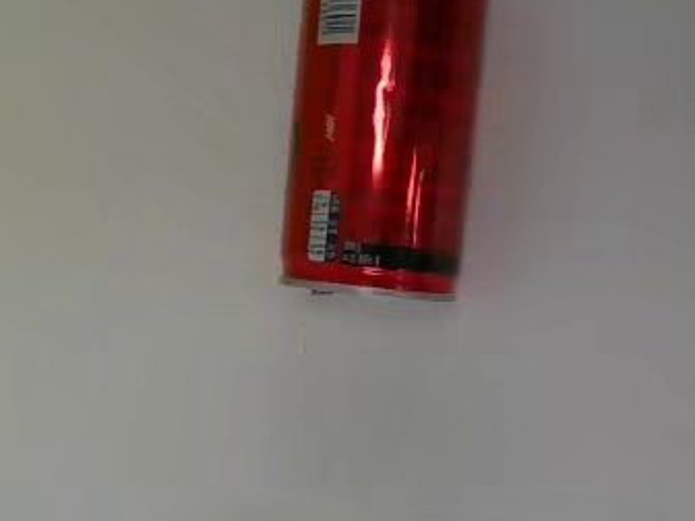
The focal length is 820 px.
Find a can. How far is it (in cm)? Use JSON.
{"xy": [391, 98], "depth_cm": 21.1}
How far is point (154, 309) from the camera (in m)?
0.292
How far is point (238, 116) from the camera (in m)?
0.277
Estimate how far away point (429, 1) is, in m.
0.210
